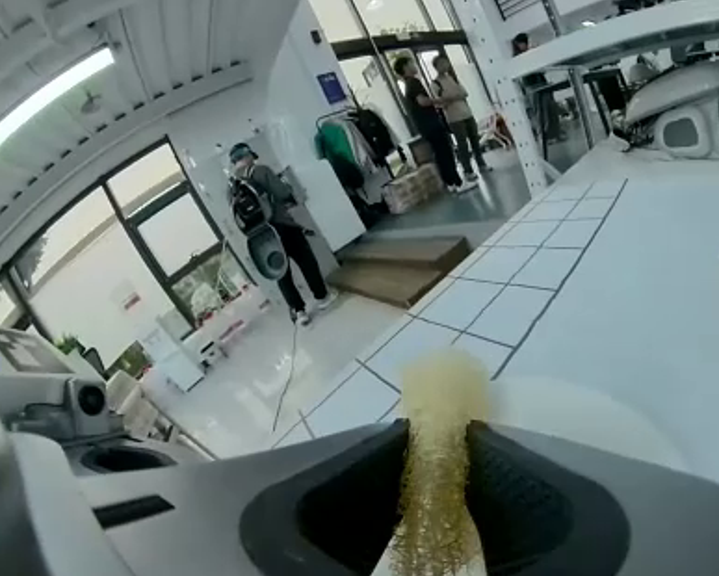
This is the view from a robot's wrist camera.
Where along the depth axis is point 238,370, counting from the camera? 266.2 cm.
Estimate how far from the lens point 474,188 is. 277.4 cm.
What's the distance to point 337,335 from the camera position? 220.7 cm.
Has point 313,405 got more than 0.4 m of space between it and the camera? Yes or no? No.
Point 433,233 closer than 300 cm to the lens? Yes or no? Yes.
